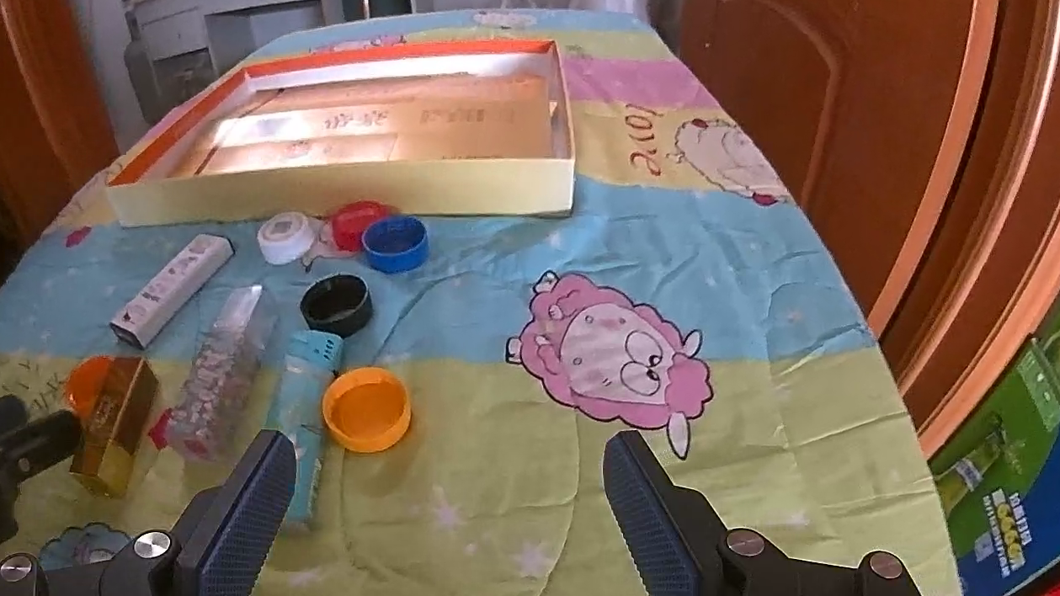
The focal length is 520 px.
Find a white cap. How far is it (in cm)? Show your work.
Location: (283, 238)
Edges: (261, 250), (317, 222)
Size in the image = √((317 − 261)² + (250 − 222)²) = 63 px
Real size ≈ 3.2 cm
Distance = focal length × real size ÷ size in the image = 520 × 3.2 ÷ 63 = 26.4 cm
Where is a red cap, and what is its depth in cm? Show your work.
Location: (353, 220)
Edges: (335, 244), (375, 201)
Size in the image = √((375 − 335)² + (244 − 201)²) = 59 px
Real size ≈ 3.0 cm
Distance = focal length × real size ÷ size in the image = 520 × 3.0 ÷ 59 = 26.4 cm
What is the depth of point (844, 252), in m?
0.52
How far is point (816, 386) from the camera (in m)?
0.17
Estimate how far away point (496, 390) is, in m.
0.19
